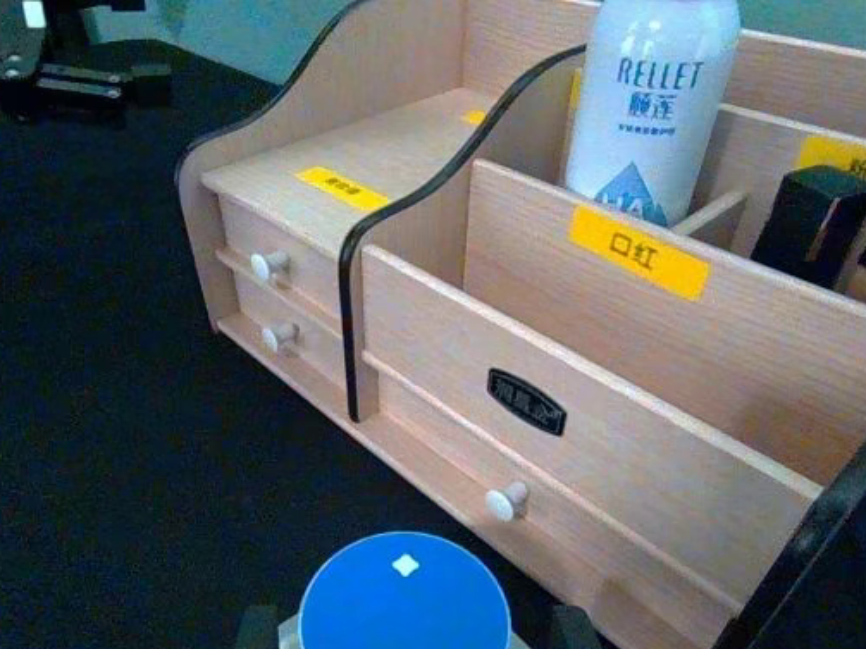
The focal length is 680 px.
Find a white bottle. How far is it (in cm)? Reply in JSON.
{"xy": [660, 55], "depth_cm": 19.6}
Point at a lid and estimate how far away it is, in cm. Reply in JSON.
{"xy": [405, 615], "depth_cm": 17.2}
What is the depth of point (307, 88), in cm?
31.9
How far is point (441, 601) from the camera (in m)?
0.17
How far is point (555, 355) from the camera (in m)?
0.19
